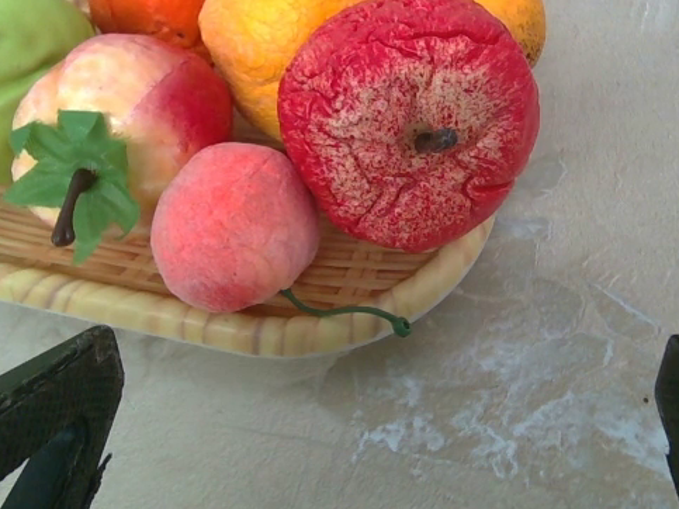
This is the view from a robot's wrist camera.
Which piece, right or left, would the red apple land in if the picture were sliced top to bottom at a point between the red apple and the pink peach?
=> right
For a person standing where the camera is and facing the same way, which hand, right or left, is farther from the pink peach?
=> right
